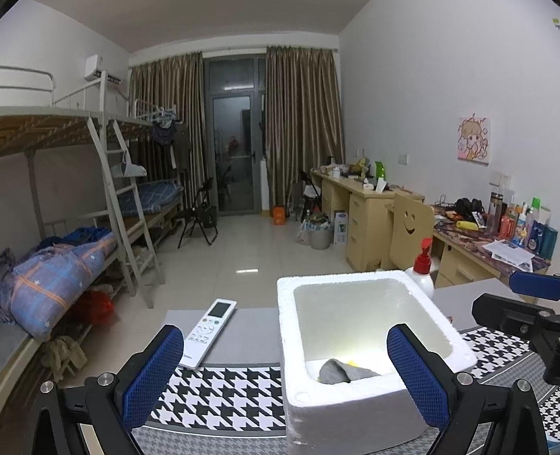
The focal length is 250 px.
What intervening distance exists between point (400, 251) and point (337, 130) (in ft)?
9.130

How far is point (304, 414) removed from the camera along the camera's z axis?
0.134 meters

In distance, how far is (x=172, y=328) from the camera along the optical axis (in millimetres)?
95

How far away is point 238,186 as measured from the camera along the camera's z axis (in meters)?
3.856

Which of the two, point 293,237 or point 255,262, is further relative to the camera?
point 293,237

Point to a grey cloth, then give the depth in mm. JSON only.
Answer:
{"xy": [343, 370], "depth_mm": 267}

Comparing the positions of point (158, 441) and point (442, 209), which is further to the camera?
point (442, 209)

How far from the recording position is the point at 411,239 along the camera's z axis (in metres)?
1.154

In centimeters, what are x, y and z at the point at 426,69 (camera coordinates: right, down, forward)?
(117.7, -134.2, 145.7)

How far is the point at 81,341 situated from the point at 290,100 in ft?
12.247

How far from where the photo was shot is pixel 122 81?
276.7 centimetres

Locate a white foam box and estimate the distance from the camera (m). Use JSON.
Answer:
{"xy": [367, 406], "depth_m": 0.137}

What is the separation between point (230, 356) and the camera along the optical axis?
360 millimetres

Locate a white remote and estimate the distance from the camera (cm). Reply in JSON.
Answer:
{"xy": [209, 332], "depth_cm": 39.1}

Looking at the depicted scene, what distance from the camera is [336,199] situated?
259.6cm

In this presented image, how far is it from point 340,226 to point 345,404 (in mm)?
2532

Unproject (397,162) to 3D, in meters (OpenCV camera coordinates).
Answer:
(1.149, -0.672, 2.193)

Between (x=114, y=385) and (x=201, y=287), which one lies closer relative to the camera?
(x=114, y=385)

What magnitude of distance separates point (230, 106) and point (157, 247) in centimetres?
236.4

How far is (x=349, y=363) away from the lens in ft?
1.001
